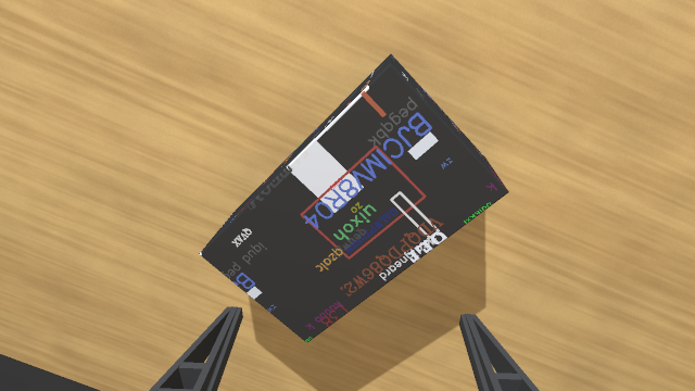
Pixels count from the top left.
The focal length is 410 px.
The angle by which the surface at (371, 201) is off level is 0 degrees.
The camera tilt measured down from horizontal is 66 degrees.
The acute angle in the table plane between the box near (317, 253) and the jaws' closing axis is 46 degrees.
